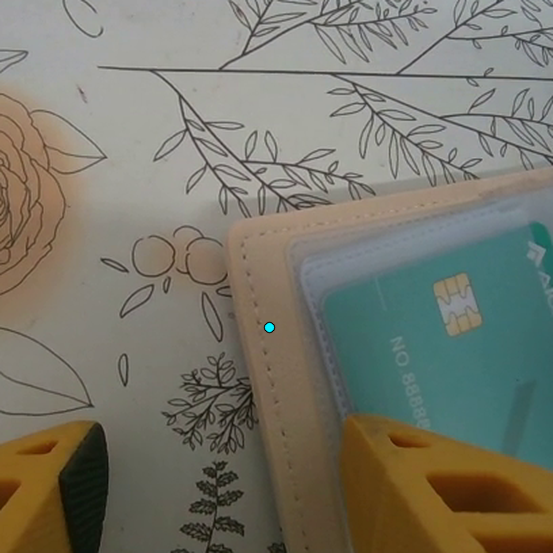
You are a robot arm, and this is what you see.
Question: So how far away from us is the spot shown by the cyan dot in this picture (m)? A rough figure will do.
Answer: It's 0.10 m away.

